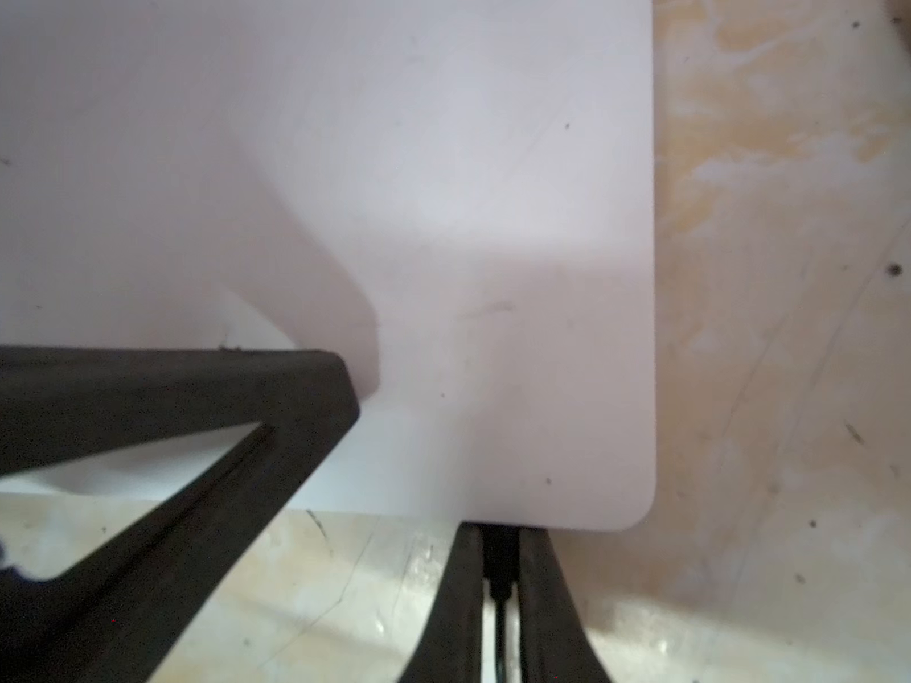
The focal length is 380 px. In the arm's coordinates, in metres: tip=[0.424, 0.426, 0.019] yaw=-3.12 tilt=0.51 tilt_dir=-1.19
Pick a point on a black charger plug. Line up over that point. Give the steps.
Black charger plug: pixel (500, 558)
Where the gripper would land: (499, 554)
Offset right in the image ≈ 0.002 m
Offset up in the image ≈ 0.002 m
Image right, in the arm's axes = (cos(yaw), sin(yaw)) = (cos(-3.12), sin(-3.12)) = (-1.000, -0.022)
Image up, in the arm's axes = (-sin(yaw), cos(yaw)) = (0.022, -1.000)
Move = offset right × image right + offset up × image up = 0.002 × (-1.000, -0.022) + 0.002 × (0.022, -1.000) = (-0.002, -0.002) m
Target = tip + move = (0.424, 0.426) + (-0.002, -0.002) = (0.422, 0.424) m
Length of the move = √((-0.002)² + (-0.002)²) = 0.003 m
Already lined up (within 0.02 m)? 0.003 < 0.02, so yes
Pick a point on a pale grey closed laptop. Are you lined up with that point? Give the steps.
Pale grey closed laptop: pixel (480, 237)
Where the gripper would land: (499, 554)
Offset right in the image ≈ -0.002 m
Offset up in the image ≈ 0.070 m
Image right, in the arm's axes = (cos(yaw), sin(yaw)) = (cos(-3.12), sin(-3.12)) = (-1.000, -0.022)
Image up, in the arm's axes = (-sin(yaw), cos(yaw)) = (0.022, -1.000)
Move = offset right × image right + offset up × image up = -0.002 × (-1.000, -0.022) + 0.070 × (0.022, -1.000) = (0.004, -0.070) m
Target = tip + move = (0.424, 0.426) + (0.004, -0.070) = (0.428, 0.356) m
Length of the move = √(0.004² + (-0.070)²) = 0.070 m
Lined up (within 0.02 m)? 0.070 ≥ 0.02, so no
